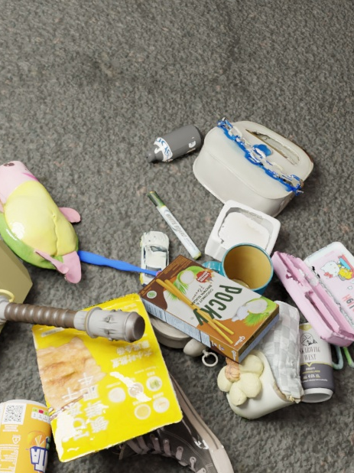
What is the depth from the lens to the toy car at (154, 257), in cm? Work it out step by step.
Edges: (146, 231), (146, 284)
Physical size across the line of sight ≈ 8.6 cm
Size in the image = 284 - 231 = 53 px
Focal length ≈ 700 px
Depth = focal length * physical size / size in the image = 700 * 8.6 / 53 = 113.6 cm
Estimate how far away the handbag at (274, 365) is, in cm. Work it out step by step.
Edges: (275, 302), (274, 411)
Physical size across the line of sight ≈ 16.4 cm
Size in the image = sqrt((275 - 274)^2 + (411 - 302)^2) = 109 px
Depth = focal length * physical size / size in the image = 700 * 16.4 / 109 = 105.3 cm
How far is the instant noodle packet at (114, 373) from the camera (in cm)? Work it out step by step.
Edges: (86, 308), (130, 439)
Physical size across the line of sight ≈ 18.8 cm
Size in the image = sqrt((130 - 86)^2 + (439 - 308)^2) = 138 px
Depth = focal length * physical size / size in the image = 700 * 18.8 / 138 = 95.4 cm
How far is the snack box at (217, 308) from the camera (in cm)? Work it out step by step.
Edges: (156, 276), (263, 337)
Physical size across the line of sight ≈ 18.1 cm
Size in the image = sqrt((263 - 156)^2 + (337 - 276)^2) = 123 px
Depth = focal length * physical size / size in the image = 700 * 18.1 / 123 = 103.0 cm
